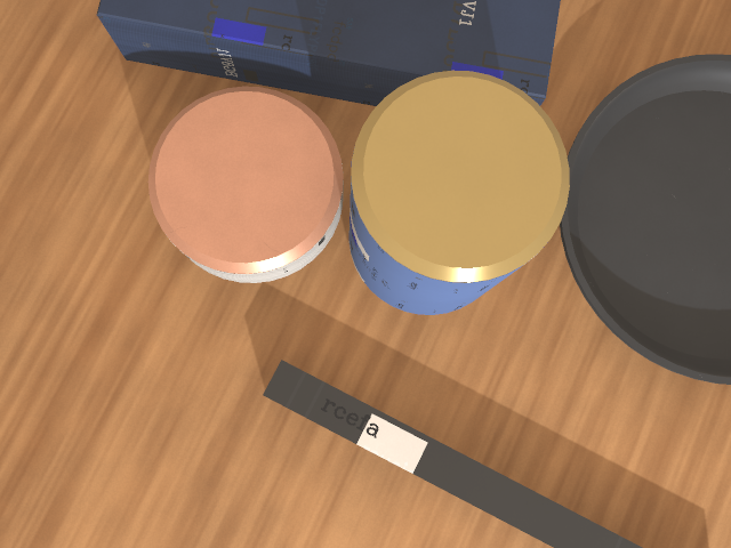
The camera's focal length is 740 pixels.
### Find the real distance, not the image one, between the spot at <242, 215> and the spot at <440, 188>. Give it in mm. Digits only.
107

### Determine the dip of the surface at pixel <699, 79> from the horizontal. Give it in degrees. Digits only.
42

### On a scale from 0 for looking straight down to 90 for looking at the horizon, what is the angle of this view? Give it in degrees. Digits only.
9

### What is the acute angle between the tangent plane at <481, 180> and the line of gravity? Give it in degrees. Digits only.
90

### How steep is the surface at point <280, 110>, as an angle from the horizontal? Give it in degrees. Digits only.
0

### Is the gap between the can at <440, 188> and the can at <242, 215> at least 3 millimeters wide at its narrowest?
Yes.

